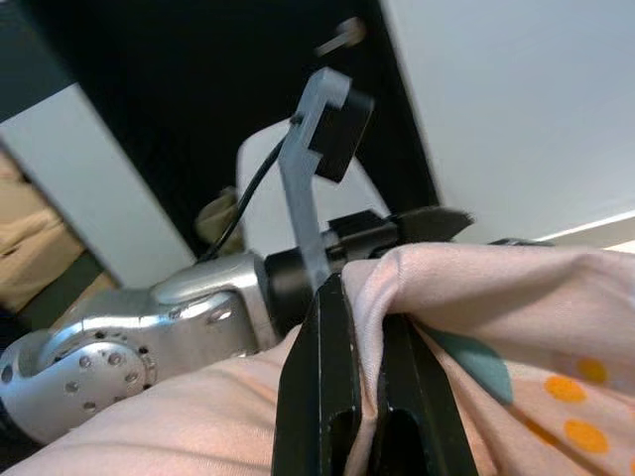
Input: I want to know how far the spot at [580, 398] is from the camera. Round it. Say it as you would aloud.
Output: Eight centimetres
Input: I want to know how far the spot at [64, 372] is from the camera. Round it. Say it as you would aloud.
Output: Twenty-one centimetres
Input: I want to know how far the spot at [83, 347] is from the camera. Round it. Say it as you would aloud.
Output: Twenty-one centimetres
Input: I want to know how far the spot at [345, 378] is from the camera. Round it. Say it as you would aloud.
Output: Seven centimetres
